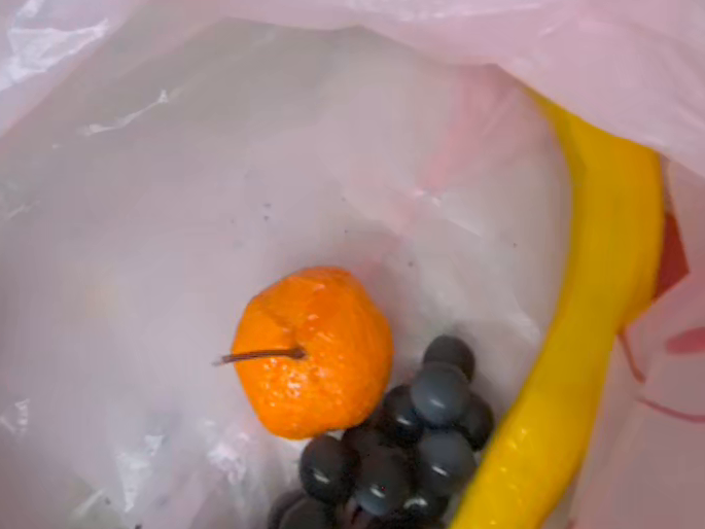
**Question:** Would a 3 inches slot accommodate the orange widthwise?
a. Yes
b. No
**Answer:** a

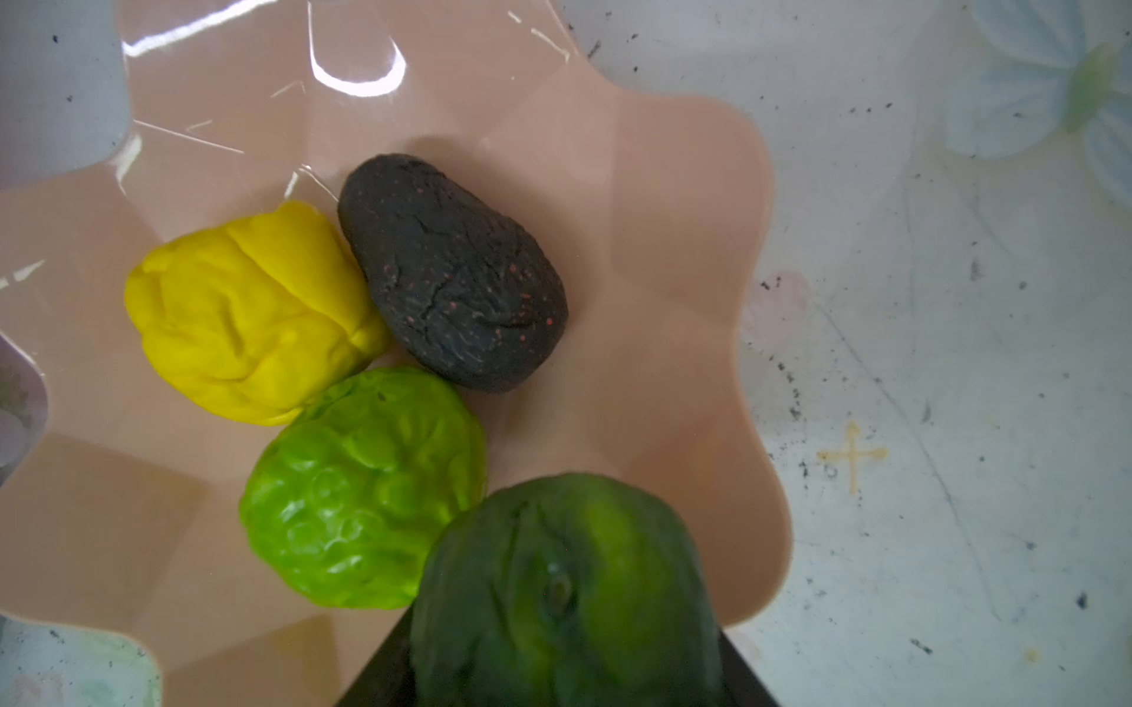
**Question:** Would a 3 inches slot accommodate the avocado at pixel (466, 283) widthwise?
a. Yes
b. No
**Answer:** a

